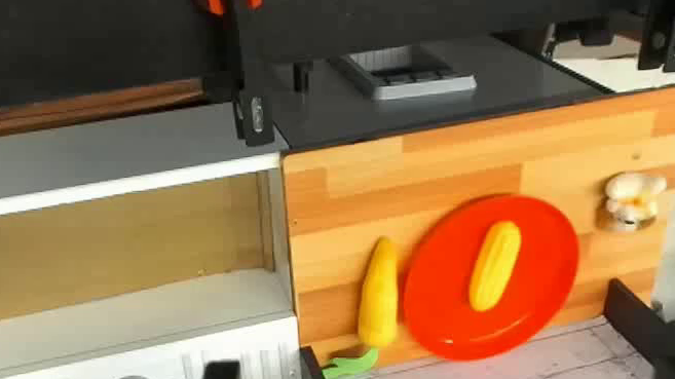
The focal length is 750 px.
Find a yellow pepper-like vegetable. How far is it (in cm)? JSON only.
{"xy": [492, 271], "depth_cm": 77.7}
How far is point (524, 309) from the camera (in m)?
0.833
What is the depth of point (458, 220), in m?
0.741
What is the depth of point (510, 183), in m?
0.741
